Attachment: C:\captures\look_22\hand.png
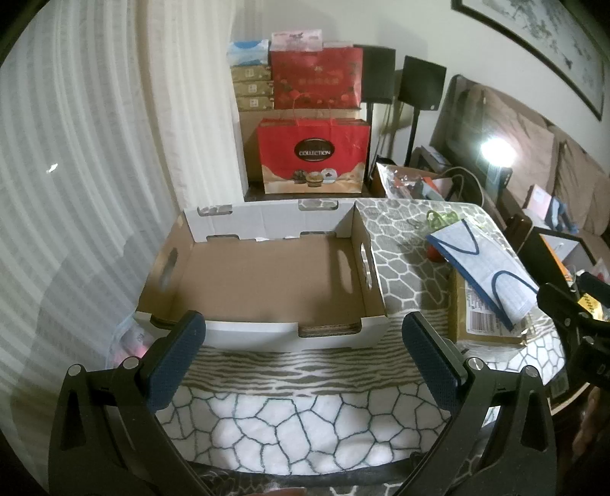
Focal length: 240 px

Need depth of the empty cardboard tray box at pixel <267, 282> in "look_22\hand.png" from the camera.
approx. 295 millimeters
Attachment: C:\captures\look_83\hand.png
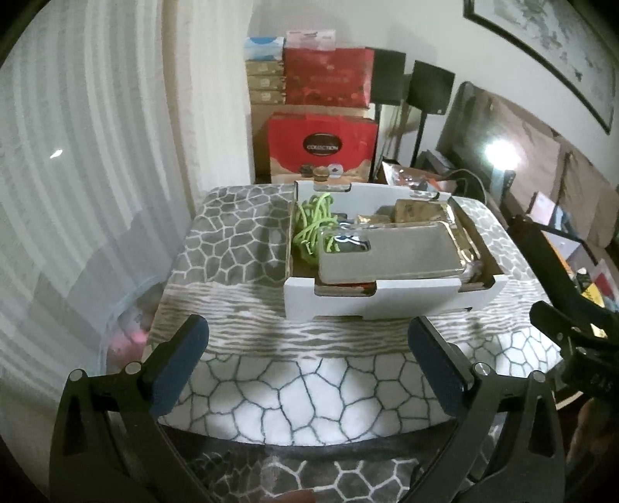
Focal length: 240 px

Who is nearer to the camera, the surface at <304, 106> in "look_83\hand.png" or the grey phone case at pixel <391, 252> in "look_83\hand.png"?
the grey phone case at pixel <391, 252> in "look_83\hand.png"
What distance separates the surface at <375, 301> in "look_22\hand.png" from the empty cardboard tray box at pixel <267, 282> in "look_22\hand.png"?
approx. 137 millimeters
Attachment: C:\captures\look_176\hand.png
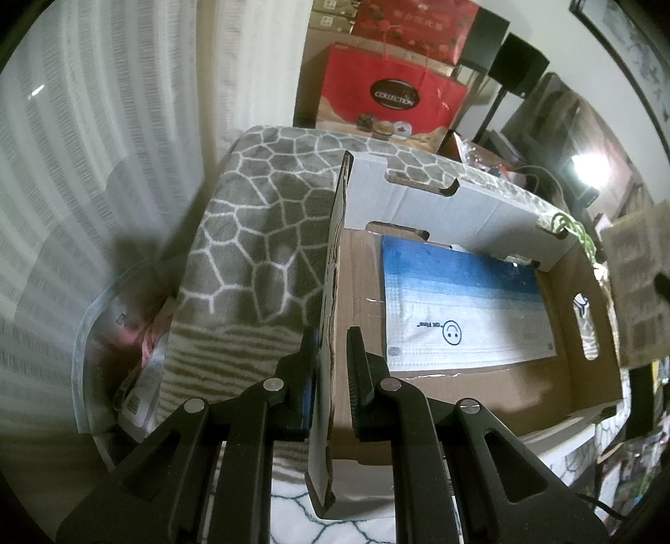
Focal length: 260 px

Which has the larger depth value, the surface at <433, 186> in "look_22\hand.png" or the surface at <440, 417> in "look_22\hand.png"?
the surface at <433, 186> in "look_22\hand.png"
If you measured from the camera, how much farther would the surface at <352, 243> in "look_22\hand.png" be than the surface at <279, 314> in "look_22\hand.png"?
approx. 68 millimeters
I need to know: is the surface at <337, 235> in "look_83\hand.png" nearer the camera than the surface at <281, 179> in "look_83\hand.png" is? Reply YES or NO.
YES
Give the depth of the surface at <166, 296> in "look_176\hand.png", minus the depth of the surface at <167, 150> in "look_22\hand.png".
84 millimeters
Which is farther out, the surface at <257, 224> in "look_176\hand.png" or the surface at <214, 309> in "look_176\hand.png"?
the surface at <257, 224> in "look_176\hand.png"
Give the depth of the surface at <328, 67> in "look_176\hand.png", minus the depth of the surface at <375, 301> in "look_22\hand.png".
192 millimeters
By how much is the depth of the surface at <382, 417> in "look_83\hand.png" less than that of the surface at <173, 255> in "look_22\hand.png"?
130 millimeters
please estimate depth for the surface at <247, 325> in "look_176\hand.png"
approx. 147 millimeters
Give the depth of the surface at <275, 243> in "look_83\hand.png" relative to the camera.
approx. 327 millimeters
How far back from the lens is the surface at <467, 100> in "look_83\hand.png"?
approx. 820 millimeters
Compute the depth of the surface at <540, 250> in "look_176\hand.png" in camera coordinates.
approx. 196 millimeters
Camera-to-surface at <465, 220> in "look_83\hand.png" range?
approx. 281 millimeters
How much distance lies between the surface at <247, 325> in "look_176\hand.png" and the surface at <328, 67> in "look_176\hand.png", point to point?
approx. 531 millimeters
